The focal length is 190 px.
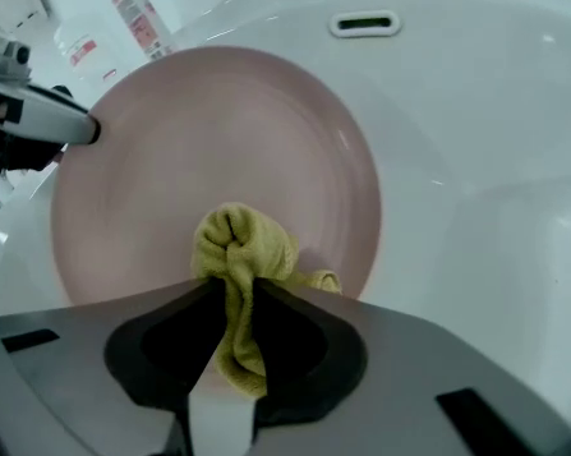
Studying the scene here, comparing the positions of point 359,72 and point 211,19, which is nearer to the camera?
point 359,72

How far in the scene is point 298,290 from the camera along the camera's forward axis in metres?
0.097

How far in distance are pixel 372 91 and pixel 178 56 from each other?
164 millimetres

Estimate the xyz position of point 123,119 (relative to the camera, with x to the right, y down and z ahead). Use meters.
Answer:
(-0.137, -0.090, 0.110)

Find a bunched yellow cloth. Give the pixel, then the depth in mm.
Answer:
(242, 240), 109 mm

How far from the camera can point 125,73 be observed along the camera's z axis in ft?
2.136

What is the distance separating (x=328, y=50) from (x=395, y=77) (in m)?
0.057

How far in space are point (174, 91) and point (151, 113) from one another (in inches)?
1.10

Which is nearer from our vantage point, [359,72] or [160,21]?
[359,72]

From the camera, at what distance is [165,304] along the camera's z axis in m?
0.066

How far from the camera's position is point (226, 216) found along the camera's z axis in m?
0.106

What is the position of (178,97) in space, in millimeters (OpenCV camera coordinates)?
(-85, -106, 118)

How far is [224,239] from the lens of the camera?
0.107m

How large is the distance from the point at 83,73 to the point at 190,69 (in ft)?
4.433

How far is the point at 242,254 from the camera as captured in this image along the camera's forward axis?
10.6 cm

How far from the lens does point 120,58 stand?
57.4 centimetres

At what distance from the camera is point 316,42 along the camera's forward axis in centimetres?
11.9

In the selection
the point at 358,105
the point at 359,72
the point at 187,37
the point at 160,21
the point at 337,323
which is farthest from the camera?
the point at 187,37
